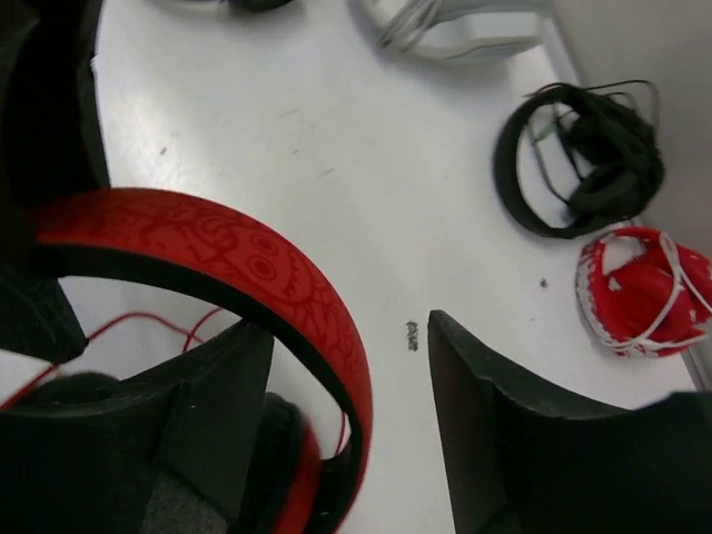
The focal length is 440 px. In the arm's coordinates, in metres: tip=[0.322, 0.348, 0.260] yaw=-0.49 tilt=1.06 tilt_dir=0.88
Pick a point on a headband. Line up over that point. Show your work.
Headband: pixel (256, 261)
Spot straight below the gripper: (348, 319)
Offset right in the image ≈ -0.033 m
Offset up in the image ≈ 0.017 m
Image right, in the arm's axes = (cos(yaw), sin(yaw)) = (cos(-0.49), sin(-0.49)) = (0.882, -0.471)
Image up, in the arm's axes = (-sin(yaw), cos(yaw)) = (0.471, 0.882)
Move = offset right × image right + offset up × image up = -0.033 × (0.882, -0.471) + 0.017 × (0.471, 0.882) = (-0.021, 0.031) m
New position = tip + move = (0.322, 0.348) + (-0.021, 0.031) = (0.301, 0.379) m
Distance to move = √((-0.021)² + 0.031²) = 0.037 m
Lined up before the move (within 0.02 m)? 0.037 ≥ 0.02, so no
